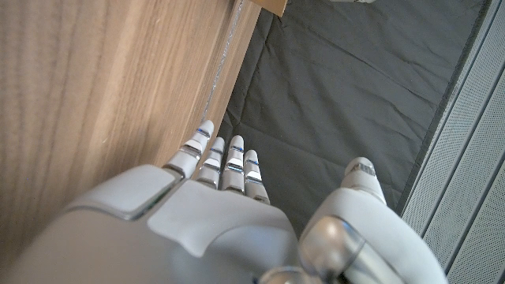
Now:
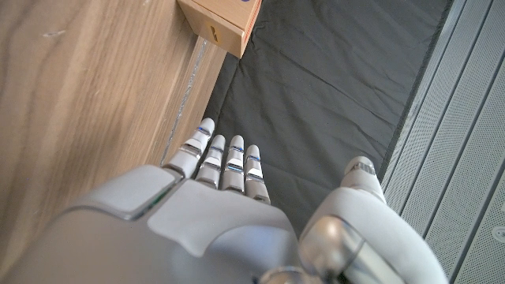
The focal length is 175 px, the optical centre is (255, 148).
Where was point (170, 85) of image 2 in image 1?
[210, 47]
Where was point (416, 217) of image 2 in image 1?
[456, 210]
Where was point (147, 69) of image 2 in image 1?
[196, 17]
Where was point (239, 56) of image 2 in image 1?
[280, 13]
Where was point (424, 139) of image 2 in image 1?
[466, 124]
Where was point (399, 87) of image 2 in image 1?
[442, 61]
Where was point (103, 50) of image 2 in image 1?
out of view
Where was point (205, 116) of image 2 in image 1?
[232, 97]
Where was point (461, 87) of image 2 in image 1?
out of view
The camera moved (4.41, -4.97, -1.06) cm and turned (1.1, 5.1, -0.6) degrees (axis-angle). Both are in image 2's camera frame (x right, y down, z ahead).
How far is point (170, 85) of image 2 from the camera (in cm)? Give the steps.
Same point in image 1: (210, 47)
Lens distortion: small, but non-square pixels can throw off triangulation
Depth by eye ≈ 28.2 cm
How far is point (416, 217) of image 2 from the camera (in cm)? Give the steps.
Same point in image 1: (456, 210)
Lens distortion: small, but non-square pixels can throw off triangulation
Depth by eye ≈ 127.4 cm
